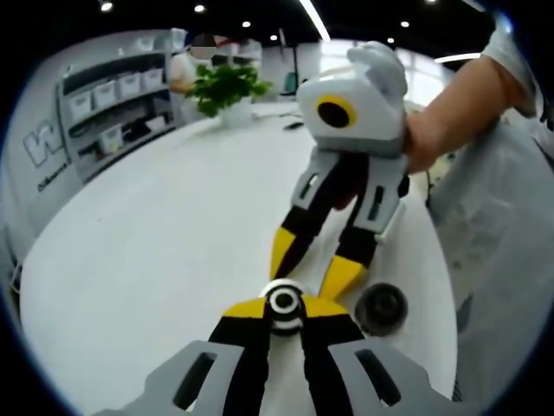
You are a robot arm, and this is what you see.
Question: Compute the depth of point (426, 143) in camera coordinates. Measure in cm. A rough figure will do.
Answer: approx. 13 cm

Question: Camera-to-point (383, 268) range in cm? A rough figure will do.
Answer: approx. 15 cm

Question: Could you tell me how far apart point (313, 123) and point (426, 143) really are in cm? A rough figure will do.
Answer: approx. 11 cm

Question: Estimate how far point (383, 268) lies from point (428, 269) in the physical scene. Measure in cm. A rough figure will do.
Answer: approx. 6 cm

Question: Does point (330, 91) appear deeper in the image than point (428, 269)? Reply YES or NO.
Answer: NO

